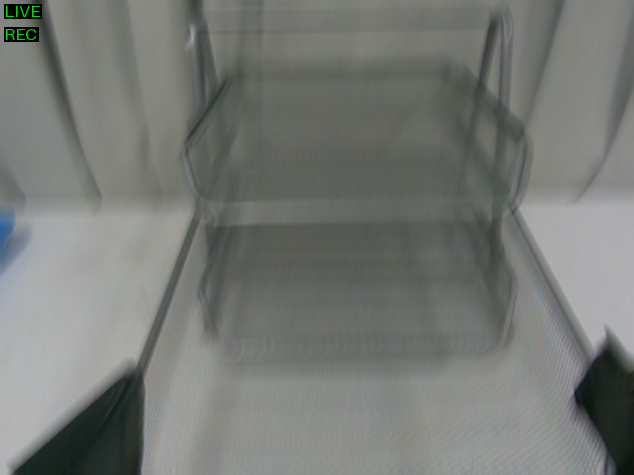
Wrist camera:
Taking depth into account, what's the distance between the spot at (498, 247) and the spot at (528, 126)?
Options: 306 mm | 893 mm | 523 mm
306 mm
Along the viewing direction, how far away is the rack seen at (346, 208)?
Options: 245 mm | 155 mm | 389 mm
389 mm
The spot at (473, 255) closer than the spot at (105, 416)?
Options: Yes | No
No
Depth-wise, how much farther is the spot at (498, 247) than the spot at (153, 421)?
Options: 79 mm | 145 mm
145 mm
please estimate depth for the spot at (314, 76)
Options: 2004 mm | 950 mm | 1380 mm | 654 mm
654 mm
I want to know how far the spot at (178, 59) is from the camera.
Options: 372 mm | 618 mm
618 mm
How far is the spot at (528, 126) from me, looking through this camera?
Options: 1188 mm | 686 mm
686 mm
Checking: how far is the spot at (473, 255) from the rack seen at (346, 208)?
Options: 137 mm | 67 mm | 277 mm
277 mm
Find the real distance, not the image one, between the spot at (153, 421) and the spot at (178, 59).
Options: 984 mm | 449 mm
449 mm
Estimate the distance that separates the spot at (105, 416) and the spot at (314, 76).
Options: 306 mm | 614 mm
614 mm
